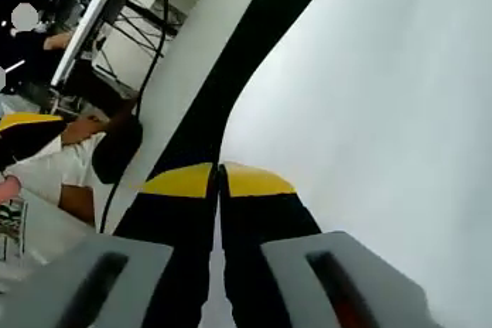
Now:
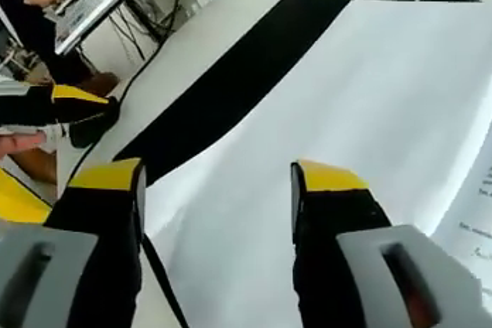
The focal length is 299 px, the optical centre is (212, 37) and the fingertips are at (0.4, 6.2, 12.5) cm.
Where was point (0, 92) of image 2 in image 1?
out of view
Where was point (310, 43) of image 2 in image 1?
out of view
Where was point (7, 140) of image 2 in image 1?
out of view
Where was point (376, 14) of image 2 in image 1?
out of view
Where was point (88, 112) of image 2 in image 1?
[42, 137]
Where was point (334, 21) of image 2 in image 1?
out of view
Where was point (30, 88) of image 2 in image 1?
out of view
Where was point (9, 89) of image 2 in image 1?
out of view
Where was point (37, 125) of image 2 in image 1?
[7, 169]
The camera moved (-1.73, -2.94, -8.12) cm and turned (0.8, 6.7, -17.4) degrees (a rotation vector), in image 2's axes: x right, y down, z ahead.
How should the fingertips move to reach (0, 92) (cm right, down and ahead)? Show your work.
Match in image 1: out of view, so can't triangulate
Depth ≈ 19.1 cm
Right of the camera ≈ -16.8 cm
Down from the camera ≈ 4.4 cm
From the fingertips = (right, down, depth) − fingertips = (-16.8, 4.4, 19.1) − (0.4, 6.2, 12.5) = (-17.2, -1.8, 6.6) cm
Between the fingers? no
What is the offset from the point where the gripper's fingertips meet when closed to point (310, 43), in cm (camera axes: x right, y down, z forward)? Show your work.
Match in image 1: out of view, so can't triangulate
Depth ≈ 28.2 cm
Right of the camera ≈ 9.6 cm
Down from the camera ≈ 0.6 cm
From the fingertips = (right, down, depth) − fingertips = (9.6, 0.6, 28.2) − (0.4, 6.2, 12.5) = (9.2, -5.6, 15.7) cm
Between the fingers? no
